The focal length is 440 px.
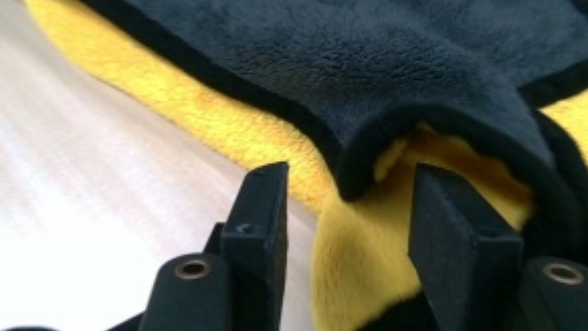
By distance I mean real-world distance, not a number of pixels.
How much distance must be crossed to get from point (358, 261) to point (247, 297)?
41 millimetres

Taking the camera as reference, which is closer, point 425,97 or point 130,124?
point 425,97

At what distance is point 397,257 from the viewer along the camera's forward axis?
0.105 meters

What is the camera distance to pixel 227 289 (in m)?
0.064

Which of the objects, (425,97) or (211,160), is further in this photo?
(211,160)

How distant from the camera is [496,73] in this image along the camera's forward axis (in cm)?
12.1

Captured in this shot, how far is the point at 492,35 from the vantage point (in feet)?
0.570

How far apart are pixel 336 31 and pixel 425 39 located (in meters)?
0.029

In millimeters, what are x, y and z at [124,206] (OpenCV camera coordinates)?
(-60, 15, 158)

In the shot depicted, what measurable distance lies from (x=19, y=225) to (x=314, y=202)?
0.107 m

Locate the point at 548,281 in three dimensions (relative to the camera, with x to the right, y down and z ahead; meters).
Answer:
(0.037, 0.017, 0.063)

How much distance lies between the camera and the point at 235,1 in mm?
166

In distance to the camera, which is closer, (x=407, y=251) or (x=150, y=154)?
(x=407, y=251)

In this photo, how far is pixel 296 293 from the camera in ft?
0.454

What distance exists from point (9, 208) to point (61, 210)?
21 mm

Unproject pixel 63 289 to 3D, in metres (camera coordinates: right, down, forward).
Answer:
(-0.076, 0.041, 0.146)

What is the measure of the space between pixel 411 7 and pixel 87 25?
0.136 meters

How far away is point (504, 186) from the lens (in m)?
0.114

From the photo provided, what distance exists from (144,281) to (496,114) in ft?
0.385

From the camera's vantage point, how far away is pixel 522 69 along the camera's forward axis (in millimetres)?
164

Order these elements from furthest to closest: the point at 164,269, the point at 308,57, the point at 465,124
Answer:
the point at 308,57, the point at 465,124, the point at 164,269

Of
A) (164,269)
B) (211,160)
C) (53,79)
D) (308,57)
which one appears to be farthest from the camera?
(53,79)

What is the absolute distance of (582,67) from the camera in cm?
16.0
